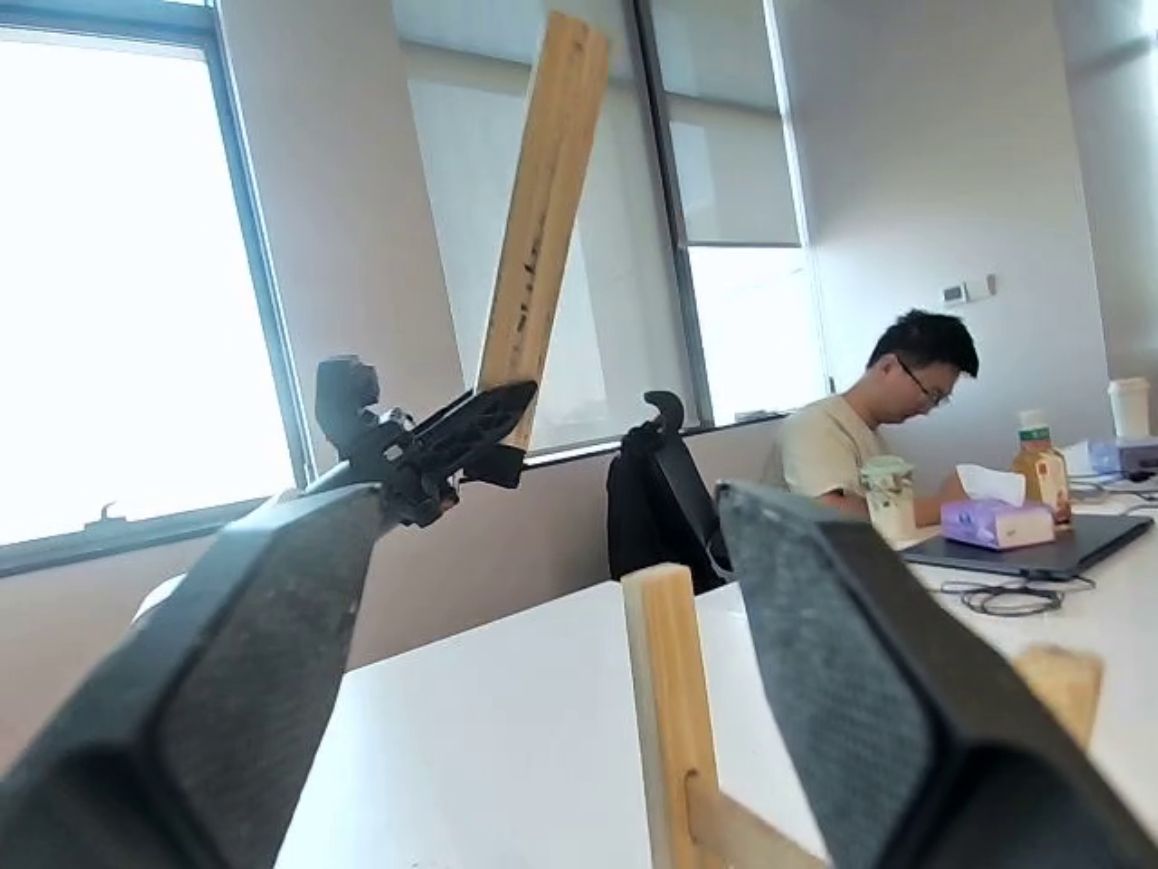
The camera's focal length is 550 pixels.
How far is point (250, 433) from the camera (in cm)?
138.7
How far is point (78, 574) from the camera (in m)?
1.124
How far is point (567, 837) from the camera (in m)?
0.411
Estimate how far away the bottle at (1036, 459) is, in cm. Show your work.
Physical size ≈ 16.8 cm
Endpoints: (1019, 420), (1064, 523)
Size in the image = √((1064 − 1019)² + (523 − 420)²) = 112 px
Distance = focal length × physical size / size in the image = 550 × 16.8 / 112 = 82.5 cm
